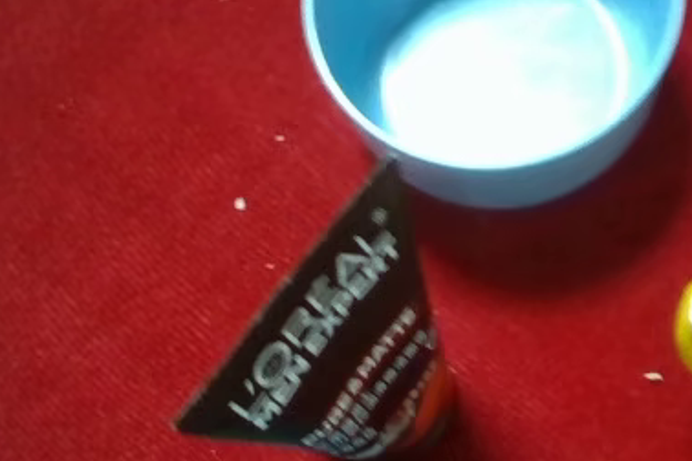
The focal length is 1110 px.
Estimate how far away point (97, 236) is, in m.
0.392
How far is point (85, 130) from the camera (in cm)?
40.2
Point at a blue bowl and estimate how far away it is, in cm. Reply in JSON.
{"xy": [491, 28], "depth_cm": 39.3}
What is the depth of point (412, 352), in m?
0.300
